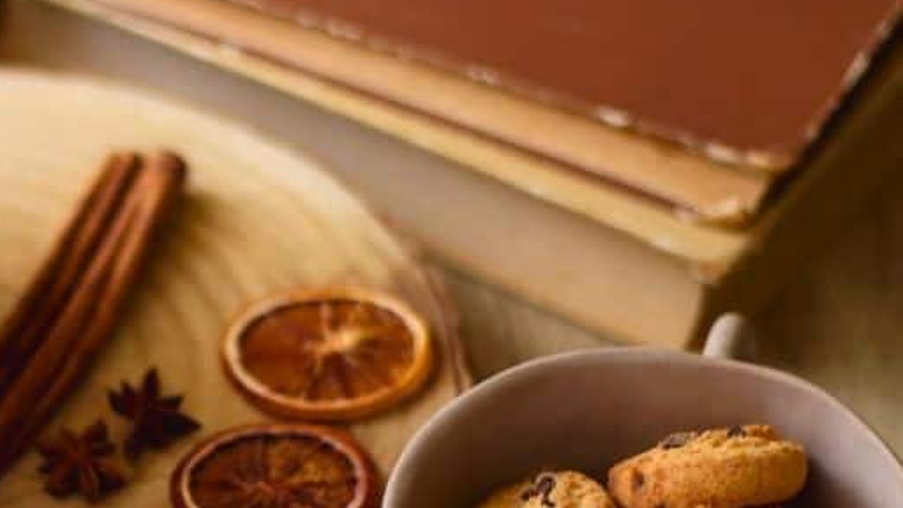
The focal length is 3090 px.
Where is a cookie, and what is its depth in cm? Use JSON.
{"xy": [709, 473], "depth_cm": 59.6}
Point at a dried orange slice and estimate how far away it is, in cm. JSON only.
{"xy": [328, 353], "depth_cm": 67.7}
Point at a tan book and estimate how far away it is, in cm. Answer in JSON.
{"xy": [441, 96], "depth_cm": 72.6}
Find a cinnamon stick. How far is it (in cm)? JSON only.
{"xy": [50, 364], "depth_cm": 68.0}
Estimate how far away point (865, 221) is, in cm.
75.7
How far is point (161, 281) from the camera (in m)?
0.709
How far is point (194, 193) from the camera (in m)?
0.730
